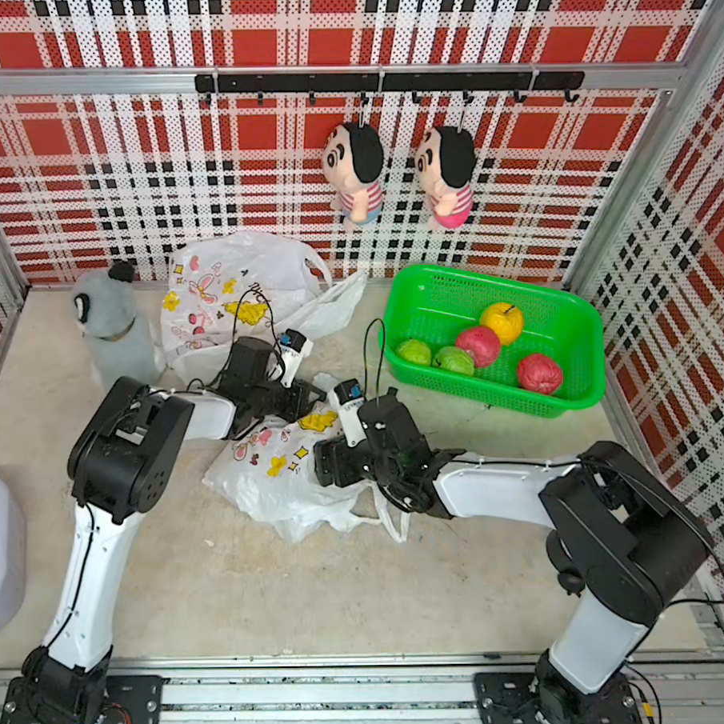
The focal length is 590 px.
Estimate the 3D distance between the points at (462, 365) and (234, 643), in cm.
57.4
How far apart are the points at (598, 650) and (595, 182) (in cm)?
83.6
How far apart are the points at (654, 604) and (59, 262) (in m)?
1.148
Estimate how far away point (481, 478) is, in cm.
61.8
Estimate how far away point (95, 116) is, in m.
0.983
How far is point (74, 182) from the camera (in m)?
1.087
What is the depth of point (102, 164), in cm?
105.4
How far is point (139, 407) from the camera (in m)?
0.664
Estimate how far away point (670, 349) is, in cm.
98.9
